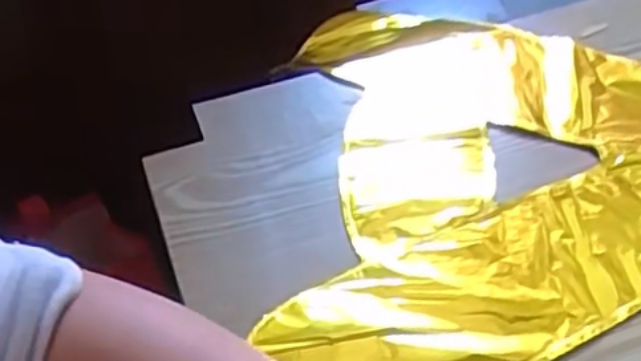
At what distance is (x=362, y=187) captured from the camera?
50.2 centimetres

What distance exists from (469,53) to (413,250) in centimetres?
19.6

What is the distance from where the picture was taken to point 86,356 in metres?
0.265

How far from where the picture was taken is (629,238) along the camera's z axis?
0.438m

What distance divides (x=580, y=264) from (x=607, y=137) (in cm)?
11.8

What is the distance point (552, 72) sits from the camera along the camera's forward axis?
0.565 meters

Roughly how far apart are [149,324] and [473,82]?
35.1 cm

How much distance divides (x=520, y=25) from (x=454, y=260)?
260 mm

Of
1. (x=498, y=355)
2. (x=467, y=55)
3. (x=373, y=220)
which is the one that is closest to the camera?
(x=498, y=355)

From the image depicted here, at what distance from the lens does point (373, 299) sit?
418 mm

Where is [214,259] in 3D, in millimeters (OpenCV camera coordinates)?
(-61, 46, 457)

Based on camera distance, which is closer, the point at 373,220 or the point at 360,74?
the point at 373,220

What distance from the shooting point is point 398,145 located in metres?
0.518

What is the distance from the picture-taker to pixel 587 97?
55.0cm

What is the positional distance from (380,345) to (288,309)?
0.176ft

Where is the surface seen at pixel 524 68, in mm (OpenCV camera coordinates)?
(148, -80, 569)

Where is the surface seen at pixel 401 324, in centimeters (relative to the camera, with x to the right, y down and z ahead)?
(4.3, 7.6, 40.8)

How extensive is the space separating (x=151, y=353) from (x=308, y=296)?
0.168 metres

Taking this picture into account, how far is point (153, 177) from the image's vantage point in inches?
20.29

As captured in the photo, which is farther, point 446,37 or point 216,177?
point 446,37

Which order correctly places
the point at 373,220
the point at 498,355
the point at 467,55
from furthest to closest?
the point at 467,55 > the point at 373,220 > the point at 498,355

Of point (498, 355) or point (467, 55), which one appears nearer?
point (498, 355)

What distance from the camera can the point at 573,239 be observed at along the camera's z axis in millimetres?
434
